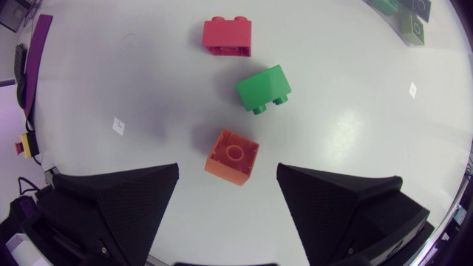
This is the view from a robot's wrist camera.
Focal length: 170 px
Q: From the image, estimate how long the green brick at (263, 89) really is. No need to be exact.
A: 0.03 meters
Q: Camera distance of the green brick at (263, 89)? No need to be exact.
A: 0.10 meters
